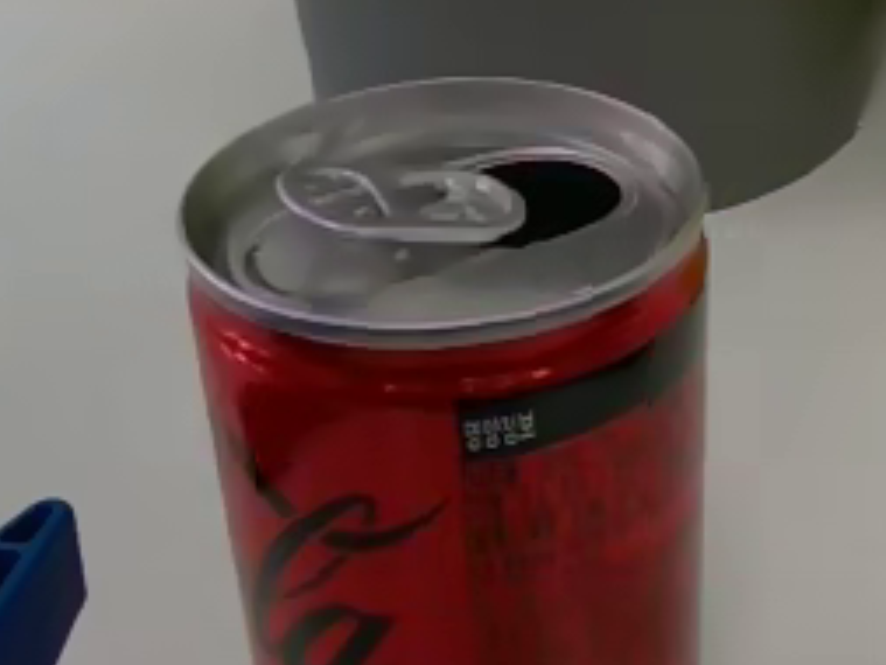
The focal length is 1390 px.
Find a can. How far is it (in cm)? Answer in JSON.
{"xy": [453, 411], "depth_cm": 11.8}
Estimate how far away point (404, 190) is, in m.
0.139
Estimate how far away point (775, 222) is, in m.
0.343
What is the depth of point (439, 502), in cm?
12.2
